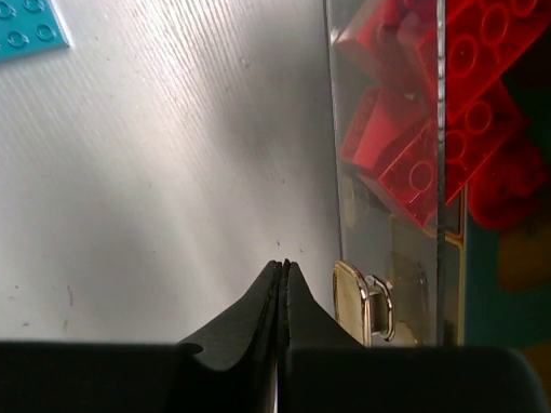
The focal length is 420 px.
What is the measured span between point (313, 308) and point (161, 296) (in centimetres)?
26.3

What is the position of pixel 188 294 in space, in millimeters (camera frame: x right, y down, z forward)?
(-70, 71, 343)

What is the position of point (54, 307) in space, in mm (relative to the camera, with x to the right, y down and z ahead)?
(-163, 75, 317)

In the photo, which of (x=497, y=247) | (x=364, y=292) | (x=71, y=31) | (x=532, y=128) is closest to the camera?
(x=364, y=292)

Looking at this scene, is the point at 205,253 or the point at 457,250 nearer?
the point at 457,250

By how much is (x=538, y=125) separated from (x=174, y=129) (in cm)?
23.2

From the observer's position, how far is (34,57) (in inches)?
11.05

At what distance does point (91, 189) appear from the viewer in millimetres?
307

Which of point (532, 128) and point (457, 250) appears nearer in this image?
point (532, 128)

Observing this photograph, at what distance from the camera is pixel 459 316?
8.62 inches

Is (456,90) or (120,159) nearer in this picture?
(456,90)

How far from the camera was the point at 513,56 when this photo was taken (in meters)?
0.147

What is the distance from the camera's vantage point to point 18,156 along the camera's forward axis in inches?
11.43

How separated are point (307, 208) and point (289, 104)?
0.280ft

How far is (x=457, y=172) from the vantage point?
17.3 centimetres

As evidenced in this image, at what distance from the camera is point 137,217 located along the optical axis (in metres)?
0.320

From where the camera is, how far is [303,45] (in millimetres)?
324

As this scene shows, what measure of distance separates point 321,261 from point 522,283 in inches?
6.91

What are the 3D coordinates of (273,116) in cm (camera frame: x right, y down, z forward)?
(-0.1, -6.9, 33.0)

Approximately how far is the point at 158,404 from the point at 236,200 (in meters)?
0.306

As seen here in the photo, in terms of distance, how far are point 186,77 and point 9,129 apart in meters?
0.120

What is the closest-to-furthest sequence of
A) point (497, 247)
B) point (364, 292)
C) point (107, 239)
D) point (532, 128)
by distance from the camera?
point (364, 292)
point (532, 128)
point (497, 247)
point (107, 239)

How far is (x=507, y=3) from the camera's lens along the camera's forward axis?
5.57 inches
